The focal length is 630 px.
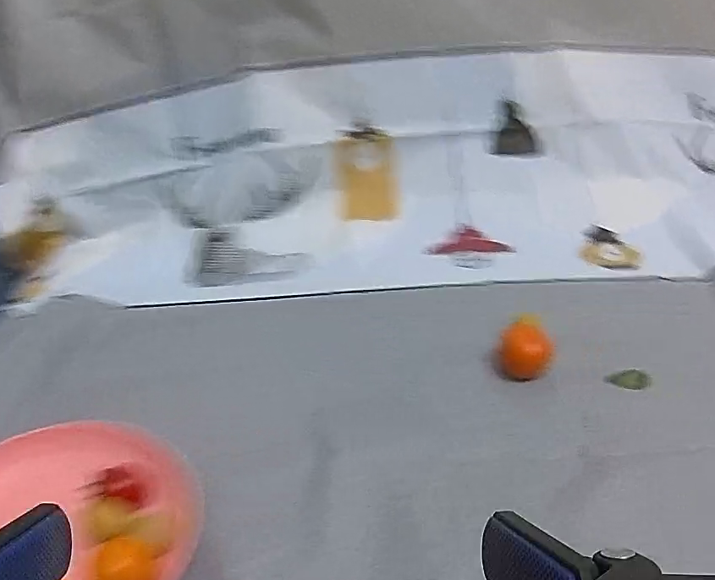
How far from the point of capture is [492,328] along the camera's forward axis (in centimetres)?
49.8

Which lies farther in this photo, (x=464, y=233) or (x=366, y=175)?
(x=366, y=175)

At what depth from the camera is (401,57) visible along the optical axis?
0.659 meters

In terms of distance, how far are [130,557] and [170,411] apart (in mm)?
164

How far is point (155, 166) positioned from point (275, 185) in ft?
0.478

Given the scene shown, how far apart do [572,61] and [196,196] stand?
1.501ft

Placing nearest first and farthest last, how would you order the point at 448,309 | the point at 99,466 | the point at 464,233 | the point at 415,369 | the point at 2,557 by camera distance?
the point at 2,557 → the point at 99,466 → the point at 415,369 → the point at 448,309 → the point at 464,233

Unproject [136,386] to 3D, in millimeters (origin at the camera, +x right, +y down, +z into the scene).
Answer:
(-174, 75, 477)

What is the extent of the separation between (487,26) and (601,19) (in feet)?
0.461

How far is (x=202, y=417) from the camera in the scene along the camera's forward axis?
43.9 centimetres

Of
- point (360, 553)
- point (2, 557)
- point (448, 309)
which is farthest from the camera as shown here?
point (448, 309)

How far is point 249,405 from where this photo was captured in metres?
0.448

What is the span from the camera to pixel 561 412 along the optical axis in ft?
1.341

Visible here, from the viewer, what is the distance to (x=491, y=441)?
1.287 feet

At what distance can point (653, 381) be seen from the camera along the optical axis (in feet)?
1.388

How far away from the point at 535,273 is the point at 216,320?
290mm

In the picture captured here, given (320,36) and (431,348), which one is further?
(320,36)

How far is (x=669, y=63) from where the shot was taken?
25.88 inches

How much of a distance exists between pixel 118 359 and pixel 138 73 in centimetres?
34.4

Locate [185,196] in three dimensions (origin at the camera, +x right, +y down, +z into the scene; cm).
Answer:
(-19.4, -11.0, 70.5)

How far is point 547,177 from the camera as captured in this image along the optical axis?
0.667 m

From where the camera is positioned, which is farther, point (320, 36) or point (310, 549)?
point (320, 36)

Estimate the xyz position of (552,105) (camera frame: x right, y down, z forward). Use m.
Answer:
(0.221, -0.210, 0.672)
